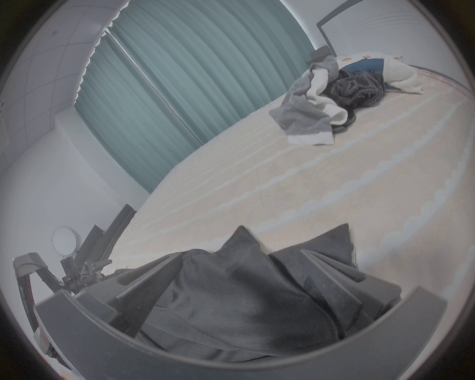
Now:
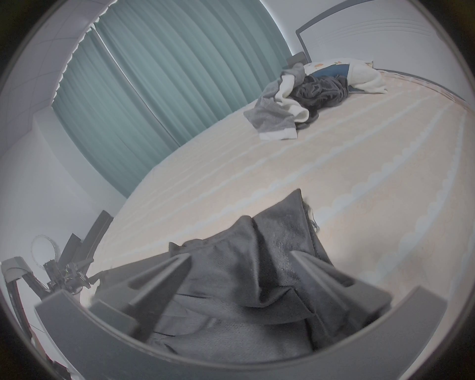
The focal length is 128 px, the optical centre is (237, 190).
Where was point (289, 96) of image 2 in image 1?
[323, 93]
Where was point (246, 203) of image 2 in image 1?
[272, 227]
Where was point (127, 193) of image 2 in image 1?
[150, 189]
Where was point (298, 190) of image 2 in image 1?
[345, 225]
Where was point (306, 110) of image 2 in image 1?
[345, 111]
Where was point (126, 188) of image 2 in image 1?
[150, 184]
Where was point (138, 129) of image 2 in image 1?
[160, 128]
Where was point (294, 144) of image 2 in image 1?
[331, 152]
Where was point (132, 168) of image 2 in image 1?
[155, 165]
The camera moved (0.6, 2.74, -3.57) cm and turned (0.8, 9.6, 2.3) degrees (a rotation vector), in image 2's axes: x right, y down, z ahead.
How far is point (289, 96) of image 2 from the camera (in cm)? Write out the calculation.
Same point in image 1: (323, 93)
Lens distortion: too large to triangulate
Estimated depth ≈ 26.0 cm
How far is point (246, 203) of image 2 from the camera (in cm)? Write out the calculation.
Same point in image 1: (272, 227)
Lens distortion: small
Without the rotation = (272, 227) rotated by (-0.8, -9.6, -2.3) degrees = (251, 227)
Disparity in y = 227 - 203 = 24 px
Pixels from centre = 227 - 190 = 37 px
Depth = (focal length · move down - pixels from centre · move ahead) / disparity = (128 · 2.74 - 37 · (-3.57)) / 24 = (350.72 - (-132.09)) / 24 = 482.81 / 24 = 20.1 cm
